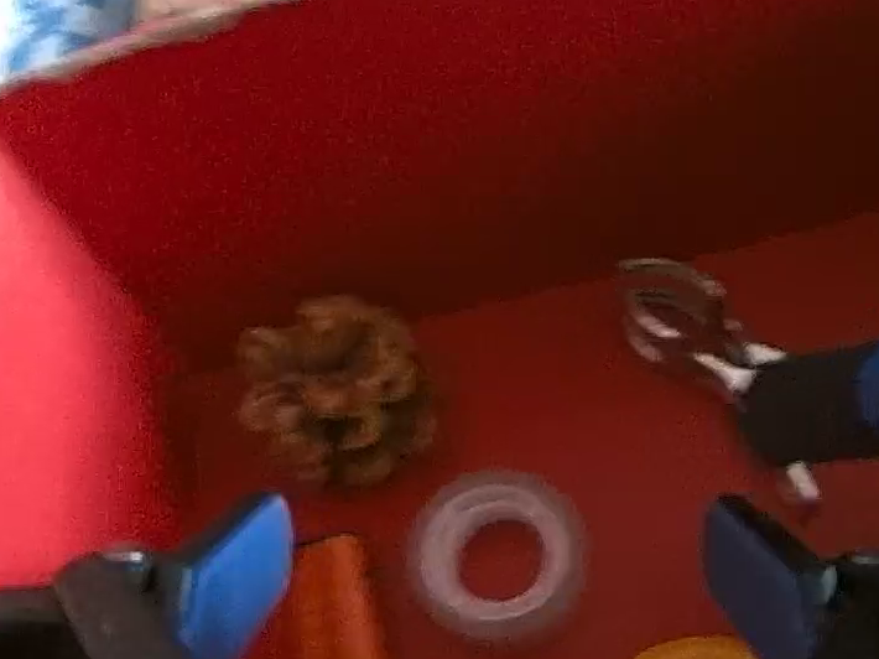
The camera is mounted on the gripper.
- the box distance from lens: 0.193 m
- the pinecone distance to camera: 0.216 m
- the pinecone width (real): 0.047 m
